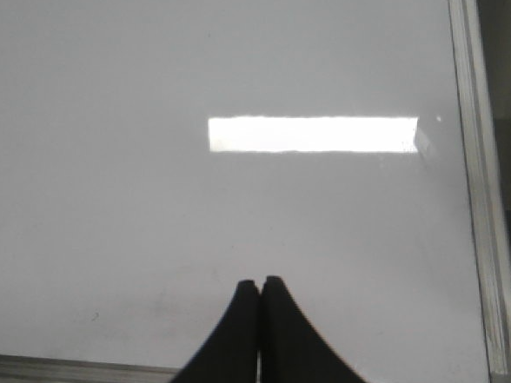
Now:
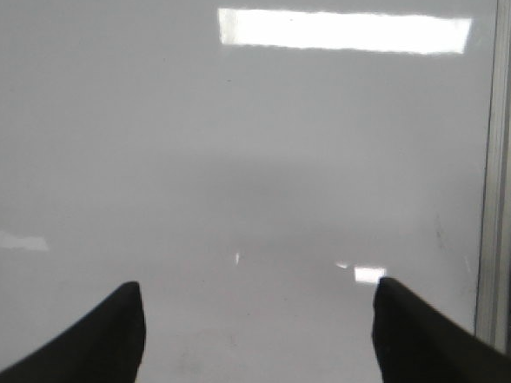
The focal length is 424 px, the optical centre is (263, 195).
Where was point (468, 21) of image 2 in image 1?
out of view
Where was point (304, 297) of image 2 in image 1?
[291, 225]
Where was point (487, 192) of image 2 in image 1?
[463, 113]
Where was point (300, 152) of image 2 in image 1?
[278, 91]
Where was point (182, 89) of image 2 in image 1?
[166, 46]
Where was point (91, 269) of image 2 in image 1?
[64, 212]
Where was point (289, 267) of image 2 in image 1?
[274, 196]
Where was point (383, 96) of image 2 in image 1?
[353, 41]
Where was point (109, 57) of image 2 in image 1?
[98, 25]
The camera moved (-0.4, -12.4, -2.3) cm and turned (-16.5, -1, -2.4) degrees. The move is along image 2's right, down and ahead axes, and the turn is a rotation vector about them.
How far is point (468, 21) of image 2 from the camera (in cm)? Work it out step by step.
Match in image 1: out of view, so can't triangulate
Depth by eye ≈ 28.2 cm
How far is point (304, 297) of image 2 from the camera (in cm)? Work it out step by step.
Match in image 1: (291, 225)
Lens distortion: small
With the camera's turn undone = (291, 225) rotated by (16.5, 1, 2.4) degrees = (300, 103)
Parallax in y = 103 − 297 = -194 px
Pixels from centre = 103 − 195 = -92 px
Depth = (focal length × move down − pixels from centre × move ahead) ÷ parallax = (424 × (-12.4) − (-92) × (-2.3)) ÷ (-194) = (-5257.6 − 211.6) ÷ (-194) = -5469.2 ÷ (-194) = 28.2 cm
